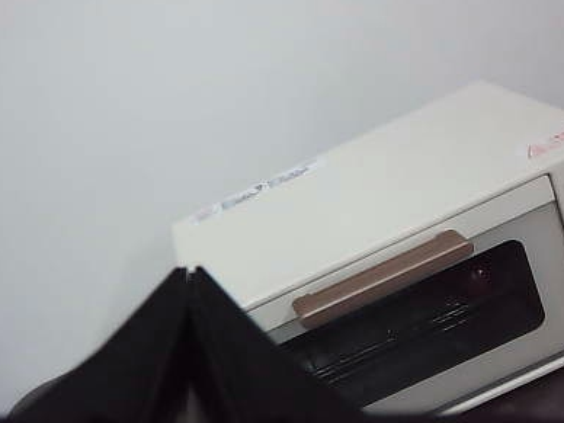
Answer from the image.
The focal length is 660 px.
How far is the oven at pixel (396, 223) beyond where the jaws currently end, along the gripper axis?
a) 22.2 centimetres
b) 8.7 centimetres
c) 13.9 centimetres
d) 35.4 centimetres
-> d)
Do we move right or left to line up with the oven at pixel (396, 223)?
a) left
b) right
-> b)
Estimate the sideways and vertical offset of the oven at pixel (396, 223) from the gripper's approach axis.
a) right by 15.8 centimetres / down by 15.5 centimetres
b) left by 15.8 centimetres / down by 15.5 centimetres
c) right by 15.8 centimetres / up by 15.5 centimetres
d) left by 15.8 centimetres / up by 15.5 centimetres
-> a)
